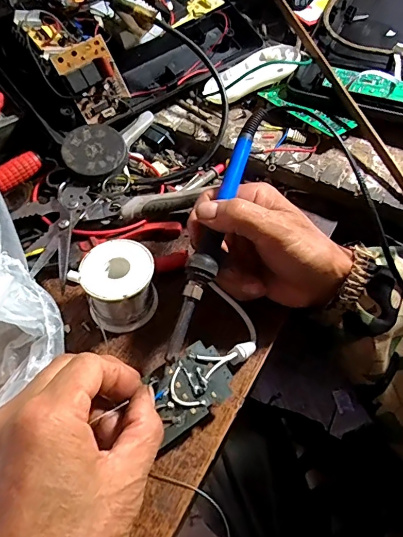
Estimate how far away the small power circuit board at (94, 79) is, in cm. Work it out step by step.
Opposite edges: (71, 45), (109, 121)
Actual size parallel to the image plane ~ 8.7 cm
Apparent size = sqrt((109 - 71)**2 + (121 - 45)**2) = 85 px
Focal length ~ 410 px
Distance from the camera = focal length * actual size / apparent size = 410 * 8.7 / 85 = 42.0 cm
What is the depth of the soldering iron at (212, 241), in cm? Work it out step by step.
Opposite edges: (254, 112), (170, 365)
Actual size parallel to the image plane ~ 19.8 cm
Apparent size = sqrt((254 - 170)**2 + (365 - 112)**2) = 267 px
Distance from the camera = focal length * actual size / apparent size = 410 * 19.8 / 267 = 30.4 cm
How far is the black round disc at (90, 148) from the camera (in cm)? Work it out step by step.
Opposite edges: (60, 151), (128, 151)
Actual size parallel to the image plane ~ 6.3 cm
Apparent size = 128 - 60 = 68 px
Distance from the camera = focal length * actual size / apparent size = 410 * 6.3 / 68 = 38.0 cm
